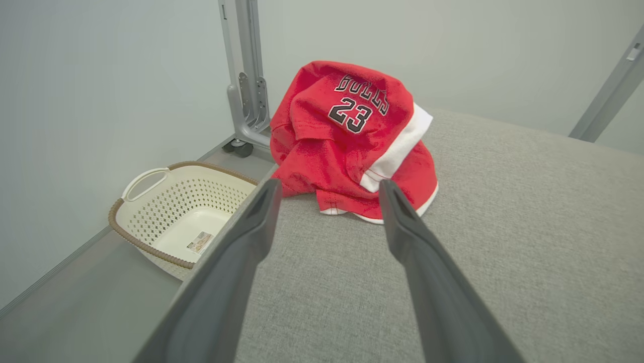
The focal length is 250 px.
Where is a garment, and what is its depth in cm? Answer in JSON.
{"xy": [349, 124], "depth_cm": 23.6}
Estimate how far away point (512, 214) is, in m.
0.236
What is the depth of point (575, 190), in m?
0.263
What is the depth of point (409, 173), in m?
0.237
